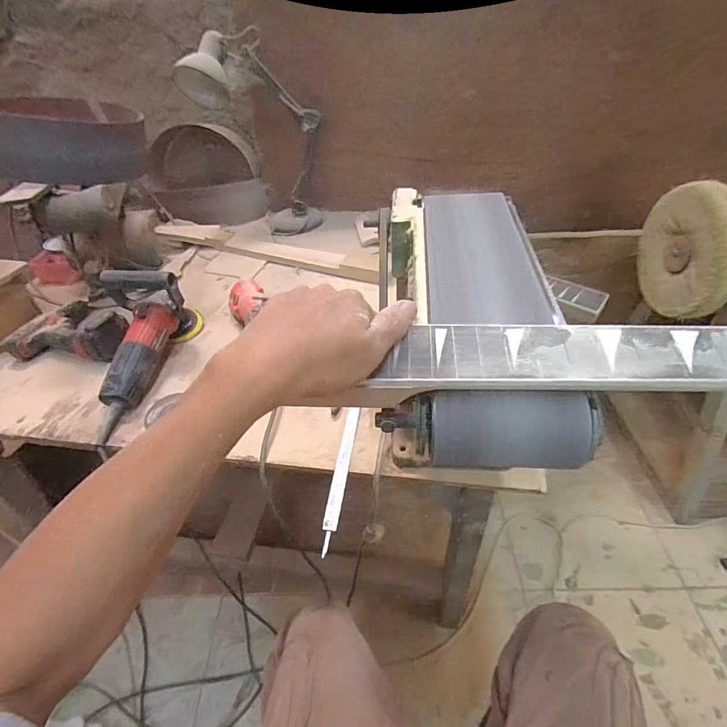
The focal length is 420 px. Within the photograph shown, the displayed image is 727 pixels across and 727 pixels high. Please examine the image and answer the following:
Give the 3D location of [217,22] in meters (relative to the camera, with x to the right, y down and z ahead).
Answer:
(-0.359, -0.832, 1.028)

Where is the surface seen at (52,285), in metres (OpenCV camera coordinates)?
(-0.793, -0.198, 1.041)

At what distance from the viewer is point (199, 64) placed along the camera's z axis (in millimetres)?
888

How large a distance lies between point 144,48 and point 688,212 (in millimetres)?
1350

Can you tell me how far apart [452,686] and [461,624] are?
0.413ft

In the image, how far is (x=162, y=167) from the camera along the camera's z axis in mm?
1233

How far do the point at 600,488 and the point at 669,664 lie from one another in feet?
1.450

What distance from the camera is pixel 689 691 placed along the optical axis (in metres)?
0.917

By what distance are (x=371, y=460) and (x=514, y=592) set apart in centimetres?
74.6

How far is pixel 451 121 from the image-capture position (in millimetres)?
1045

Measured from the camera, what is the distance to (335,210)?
1180 mm

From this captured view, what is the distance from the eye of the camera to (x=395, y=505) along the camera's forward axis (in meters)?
1.255

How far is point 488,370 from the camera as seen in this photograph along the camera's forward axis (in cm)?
28.8

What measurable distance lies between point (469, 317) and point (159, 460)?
26.1cm

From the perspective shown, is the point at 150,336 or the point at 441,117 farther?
the point at 441,117

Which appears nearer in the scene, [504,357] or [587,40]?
[504,357]

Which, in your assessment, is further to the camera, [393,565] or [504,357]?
[393,565]

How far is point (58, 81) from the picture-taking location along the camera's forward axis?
1119 mm

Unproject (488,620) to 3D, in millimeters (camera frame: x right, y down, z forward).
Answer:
(299, 621, 1009)

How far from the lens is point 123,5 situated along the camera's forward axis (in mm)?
1070

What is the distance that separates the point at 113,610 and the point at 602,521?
1.319 meters

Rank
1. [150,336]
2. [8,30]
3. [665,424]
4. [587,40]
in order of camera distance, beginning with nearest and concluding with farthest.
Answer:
[150,336]
[587,40]
[8,30]
[665,424]

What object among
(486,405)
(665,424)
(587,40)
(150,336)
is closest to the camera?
(486,405)
